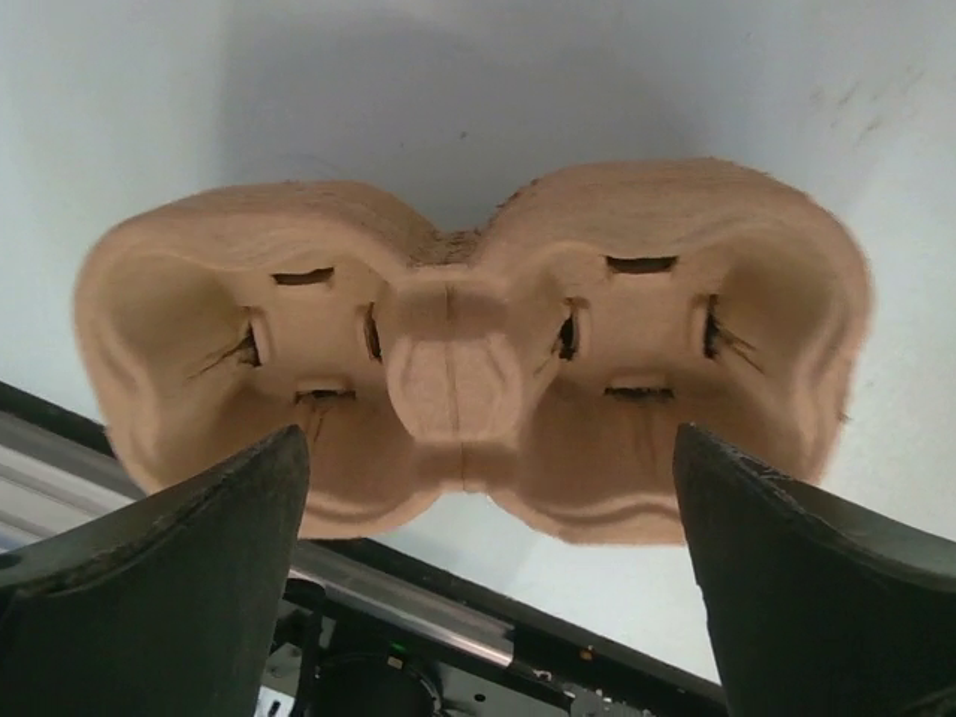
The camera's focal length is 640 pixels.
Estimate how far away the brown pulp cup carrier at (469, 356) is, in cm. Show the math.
True size ~ 19.5 cm
Edge pixels: (87, 366), (859, 347)
Apparent size = sqrt((859 - 87)**2 + (366 - 347)**2) = 772 px
Depth = focal length * true size / apparent size = 640 * 19.5 / 772 = 16.2 cm
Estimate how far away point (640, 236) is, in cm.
15.5
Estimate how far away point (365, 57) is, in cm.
21.5
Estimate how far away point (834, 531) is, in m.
0.084
